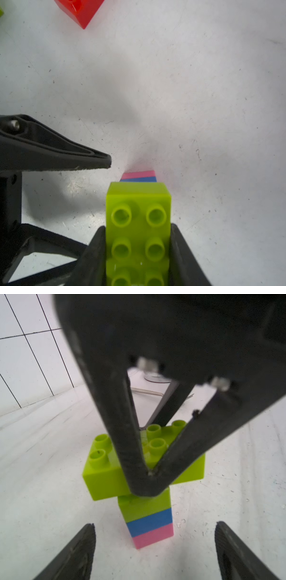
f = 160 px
I want to know how far the point at (199, 495) is from the part-built spoon near (147, 511). Round it. Use a full sentence. The part-built spoon near (147, 511) lies at a distance from the point at (199, 495) of about 0.07 meters.
I want to know how far the point at (227, 523) is from the point at (110, 452). Round it. Use a full sentence. The point at (110, 452) lies at a distance from the point at (227, 523) of about 0.11 meters.
I want to know how far the point at (165, 394) is from the point at (209, 491). Round it. Use a full sentence. The point at (209, 491) lies at a distance from the point at (165, 394) of about 0.10 meters.
I want to know how far the point at (37, 478) is from the point at (187, 523). Round it. Use a full sentence. The point at (187, 523) lies at a distance from the point at (37, 478) of about 0.17 meters.
